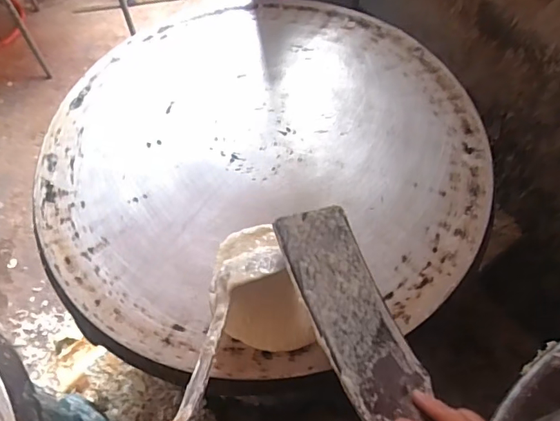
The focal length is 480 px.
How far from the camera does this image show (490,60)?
36.49 inches

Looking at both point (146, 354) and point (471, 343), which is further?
point (471, 343)

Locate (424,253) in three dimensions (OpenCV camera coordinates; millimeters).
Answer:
(180, 53, 601)

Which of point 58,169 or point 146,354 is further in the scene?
point 58,169

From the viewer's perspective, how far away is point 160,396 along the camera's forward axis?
107.7 cm

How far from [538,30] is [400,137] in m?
0.349

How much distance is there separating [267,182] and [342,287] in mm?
209

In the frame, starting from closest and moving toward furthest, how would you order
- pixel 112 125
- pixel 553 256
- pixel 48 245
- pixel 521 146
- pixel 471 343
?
1. pixel 48 245
2. pixel 112 125
3. pixel 521 146
4. pixel 553 256
5. pixel 471 343

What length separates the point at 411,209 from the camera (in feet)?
2.064

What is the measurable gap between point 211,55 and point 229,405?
0.838m

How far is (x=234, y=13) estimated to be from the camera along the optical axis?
0.839 meters

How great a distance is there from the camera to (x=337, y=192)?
0.646 metres

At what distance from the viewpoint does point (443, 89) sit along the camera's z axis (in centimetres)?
73.8

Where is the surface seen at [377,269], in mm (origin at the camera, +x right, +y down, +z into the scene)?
(120, 73, 591)

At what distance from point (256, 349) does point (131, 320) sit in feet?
0.514

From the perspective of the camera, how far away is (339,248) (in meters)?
0.525

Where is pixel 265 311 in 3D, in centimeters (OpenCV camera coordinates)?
(-1.7, 11.8, 55.6)

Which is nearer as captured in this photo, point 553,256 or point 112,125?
point 112,125

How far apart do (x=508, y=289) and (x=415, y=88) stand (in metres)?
0.742

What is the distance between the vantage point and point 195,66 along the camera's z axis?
0.774m

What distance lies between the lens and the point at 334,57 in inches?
30.53

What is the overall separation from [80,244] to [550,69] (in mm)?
811

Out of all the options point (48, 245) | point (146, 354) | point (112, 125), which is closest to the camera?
point (146, 354)
